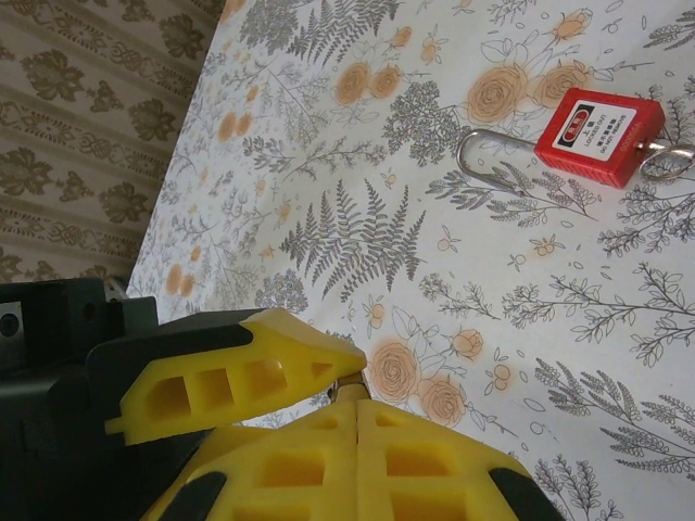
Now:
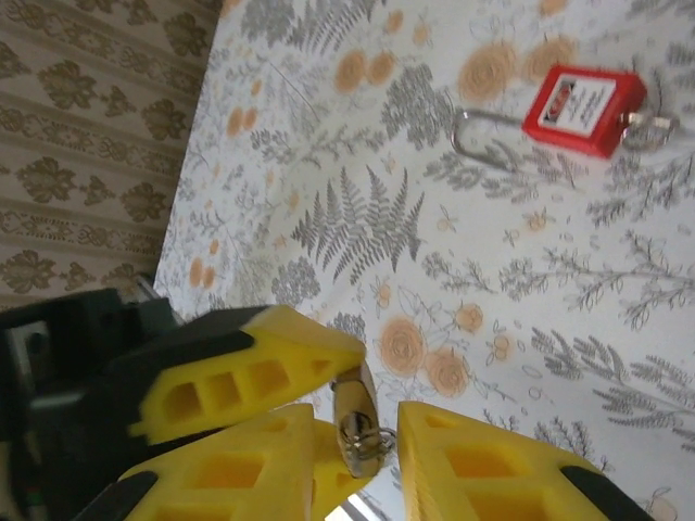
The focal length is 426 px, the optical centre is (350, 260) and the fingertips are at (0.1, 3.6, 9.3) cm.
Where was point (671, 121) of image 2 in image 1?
[691, 153]
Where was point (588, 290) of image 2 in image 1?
[597, 322]
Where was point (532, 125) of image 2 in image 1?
[546, 148]
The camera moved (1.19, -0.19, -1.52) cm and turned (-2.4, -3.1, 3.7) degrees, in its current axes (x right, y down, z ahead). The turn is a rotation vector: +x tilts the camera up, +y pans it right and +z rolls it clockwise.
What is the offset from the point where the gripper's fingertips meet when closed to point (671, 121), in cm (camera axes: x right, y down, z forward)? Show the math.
Same point in image 1: (691, 153)
Lens distortion: small
Without the rotation = (691, 153) rotated by (2.4, 3.1, -3.7) degrees = (727, 104)
Shift in x = 727 - 671 = 56 px
Pixels from centre = 727 - 350 = 377 px
Depth = (focal length * move right - pixels from centre * move ahead) / shift = (426 * 1.19 - 377 * (-1.52)) / 56 = (506.94 - (-573.04)) / 56 = 1079.98 / 56 = 19.3 cm
Right of the camera ~ 14.8 cm
Down from the camera ~ -6.4 cm
From the fingertips = (right, down, depth) - fingertips = (14.8, -6.4, 19.3) - (0.1, 3.6, 9.3) = (14.7, -10.0, 10.0) cm
Between the fingers? no
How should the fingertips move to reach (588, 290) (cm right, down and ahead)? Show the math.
Same point in image 1: (597, 322)
Lens distortion: small
Without the rotation = (597, 322) rotated by (2.4, 3.1, -3.7) degrees = (631, 288)
Shift in x = 631 - 588 = 43 px
Pixels from centre = 631 - 350 = 281 px
Depth = (focal length * move right - pixels from centre * move ahead) / shift = (426 * 1.19 - 281 * (-1.52)) / 43 = (506.94 - (-427.12)) / 43 = 934.06 / 43 = 21.7 cm
Right of the camera = (x - centre x) * depth / focal length = (588 - 350) * 21.7 / 426 = 12.1 cm
Down from the camera = (y - centre y) * depth / focal length = (290 - 260) * 21.7 / 426 = 1.5 cm
From the fingertips = (right, down, depth) - fingertips = (12.1, 1.5, 21.7) - (0.1, 3.6, 9.3) = (12.0, -2.1, 12.4) cm
Between the fingers? no
